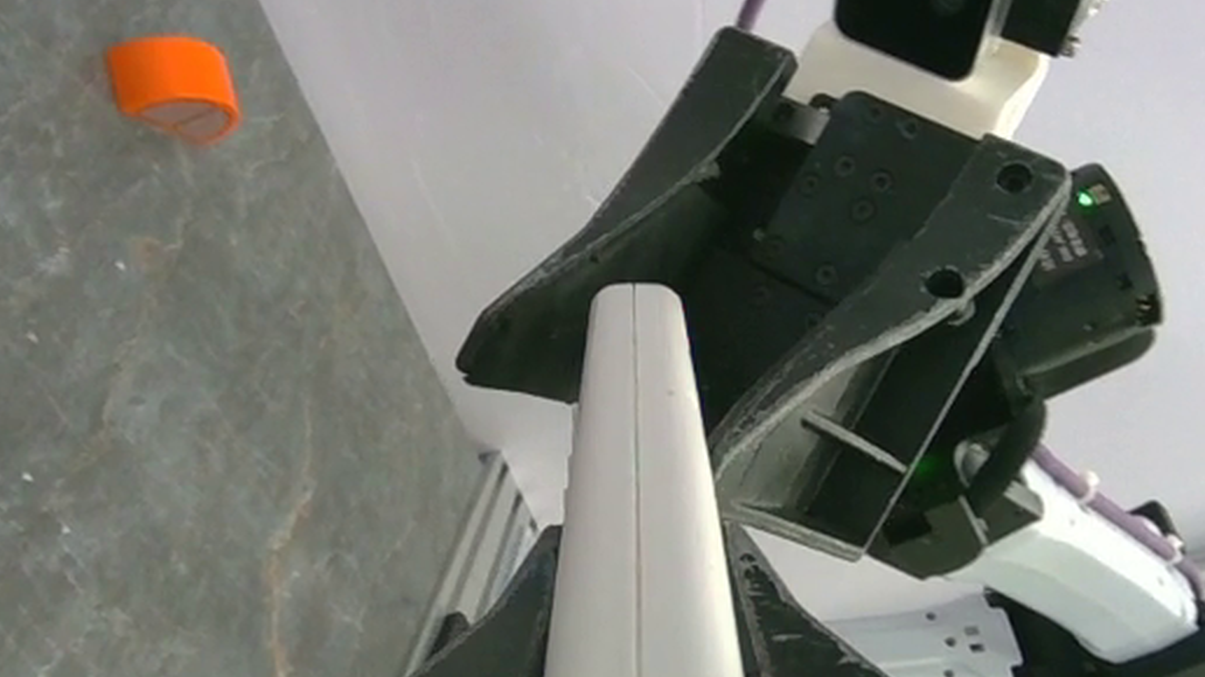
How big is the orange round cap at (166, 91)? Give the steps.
Real span ≈ 5.5 cm
Edges: (116, 104), (230, 76)
Apparent span = √((230 - 116)² + (104 - 76)²) = 117 px
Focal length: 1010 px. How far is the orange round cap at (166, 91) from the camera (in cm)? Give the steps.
Distance = focal length × real span / apparent span = 1010 × 5.5 / 117 = 47.5 cm
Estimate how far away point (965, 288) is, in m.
0.213
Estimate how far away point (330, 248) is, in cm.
65.4
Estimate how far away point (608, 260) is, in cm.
21.4
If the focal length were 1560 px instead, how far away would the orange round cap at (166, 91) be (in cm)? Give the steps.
Distance = focal length × real span / apparent span = 1560 × 5.5 / 117 = 73.3 cm
